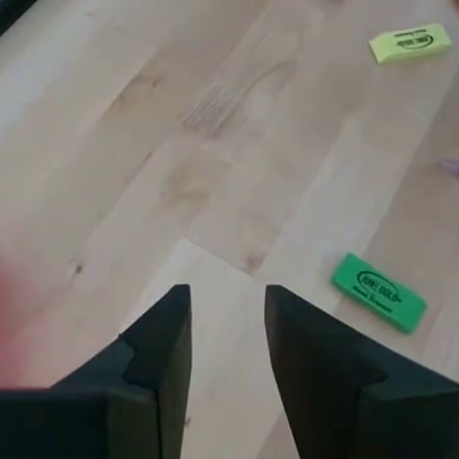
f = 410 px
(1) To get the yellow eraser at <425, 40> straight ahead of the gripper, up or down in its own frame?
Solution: up
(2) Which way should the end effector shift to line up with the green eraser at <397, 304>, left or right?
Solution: right
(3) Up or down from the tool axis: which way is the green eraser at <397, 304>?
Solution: down
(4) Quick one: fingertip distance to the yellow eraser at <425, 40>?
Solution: about 10.6 inches
